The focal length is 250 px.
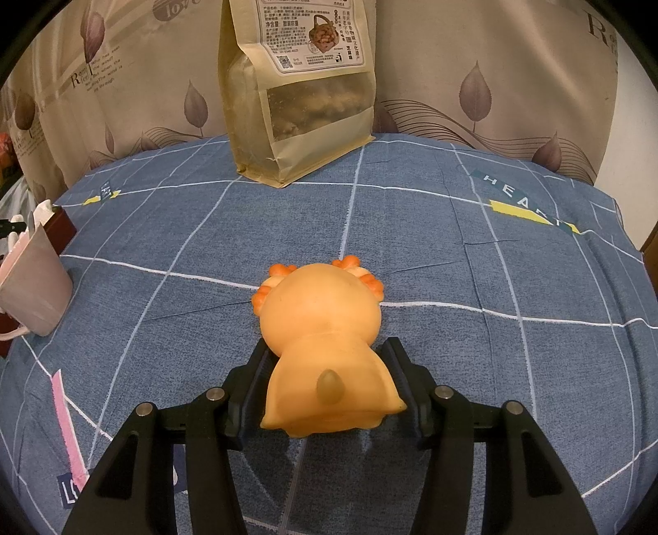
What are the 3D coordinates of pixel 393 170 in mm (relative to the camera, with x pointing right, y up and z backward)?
(67, 111, -235)

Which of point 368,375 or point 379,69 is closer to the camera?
point 368,375

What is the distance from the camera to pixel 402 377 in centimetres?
8.3

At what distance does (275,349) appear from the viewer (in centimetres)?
9.4

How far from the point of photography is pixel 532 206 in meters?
0.20

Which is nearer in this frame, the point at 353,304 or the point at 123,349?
the point at 353,304

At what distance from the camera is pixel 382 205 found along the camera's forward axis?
19.7 centimetres

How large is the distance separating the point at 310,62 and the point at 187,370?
260mm

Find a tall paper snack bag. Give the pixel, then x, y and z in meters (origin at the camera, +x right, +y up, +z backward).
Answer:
[300, 91], at (-0.024, 0.165, -0.176)

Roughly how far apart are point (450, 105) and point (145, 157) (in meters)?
0.53

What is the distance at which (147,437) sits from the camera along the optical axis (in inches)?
1.92

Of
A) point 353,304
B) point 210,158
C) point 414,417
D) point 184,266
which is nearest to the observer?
point 414,417

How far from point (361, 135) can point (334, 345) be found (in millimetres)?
276

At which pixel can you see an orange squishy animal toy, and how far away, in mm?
(325,321), 90 mm

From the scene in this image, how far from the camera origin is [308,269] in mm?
103

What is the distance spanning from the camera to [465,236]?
0.17 m

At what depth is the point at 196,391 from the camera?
4.26 inches

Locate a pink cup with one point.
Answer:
(35, 280)

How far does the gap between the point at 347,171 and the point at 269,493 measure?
0.847ft

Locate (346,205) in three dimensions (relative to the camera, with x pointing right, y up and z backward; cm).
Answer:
(1.5, 5.9, -19.7)

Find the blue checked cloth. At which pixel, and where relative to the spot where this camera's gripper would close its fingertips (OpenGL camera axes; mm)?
(452, 268), offset (82, 44, -24)
